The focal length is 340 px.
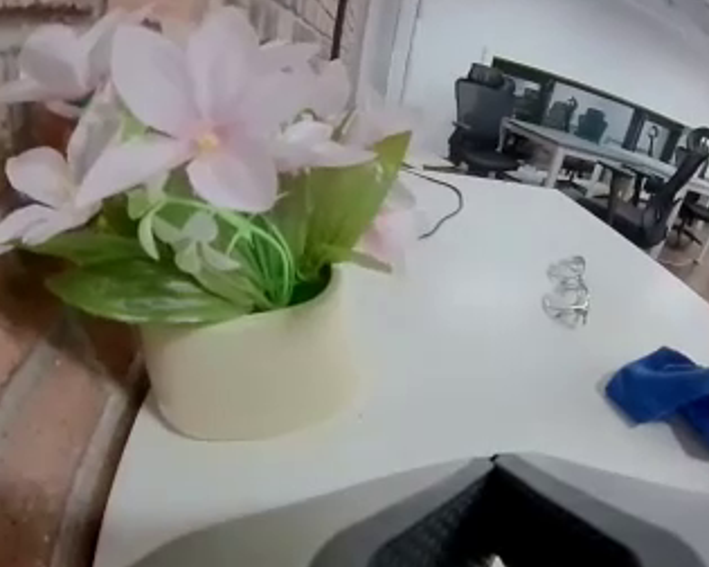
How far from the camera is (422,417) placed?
19.9 centimetres

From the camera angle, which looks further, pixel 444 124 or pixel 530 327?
pixel 444 124

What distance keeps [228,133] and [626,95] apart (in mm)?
4471

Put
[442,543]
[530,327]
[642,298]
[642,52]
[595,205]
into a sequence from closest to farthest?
[442,543]
[530,327]
[642,298]
[595,205]
[642,52]

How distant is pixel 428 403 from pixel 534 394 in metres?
0.08

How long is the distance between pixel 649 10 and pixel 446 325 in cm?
448.8

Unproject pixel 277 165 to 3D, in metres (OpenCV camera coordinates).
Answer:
(-0.032, -0.046, 0.139)

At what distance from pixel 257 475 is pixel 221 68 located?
178 millimetres

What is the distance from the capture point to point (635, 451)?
15.4 cm

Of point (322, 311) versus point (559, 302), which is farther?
point (559, 302)

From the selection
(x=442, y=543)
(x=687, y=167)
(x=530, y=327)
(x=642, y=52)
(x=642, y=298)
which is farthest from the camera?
(x=642, y=52)

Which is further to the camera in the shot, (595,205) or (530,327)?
(595,205)

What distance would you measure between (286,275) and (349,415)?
0.10m

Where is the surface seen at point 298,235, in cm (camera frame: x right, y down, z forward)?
(-2.7, -2.3, 16.8)

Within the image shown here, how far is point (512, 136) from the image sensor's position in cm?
256.8

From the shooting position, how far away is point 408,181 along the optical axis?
0.60 meters

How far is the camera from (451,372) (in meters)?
0.23

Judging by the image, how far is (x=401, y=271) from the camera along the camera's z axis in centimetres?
34.2

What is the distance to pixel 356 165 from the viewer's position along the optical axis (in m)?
0.17

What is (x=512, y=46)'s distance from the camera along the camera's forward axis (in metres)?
2.79

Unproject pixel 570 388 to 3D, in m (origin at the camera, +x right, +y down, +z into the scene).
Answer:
(0.153, 0.080, 0.207)

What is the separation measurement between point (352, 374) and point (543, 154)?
3061mm

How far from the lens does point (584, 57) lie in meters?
2.64
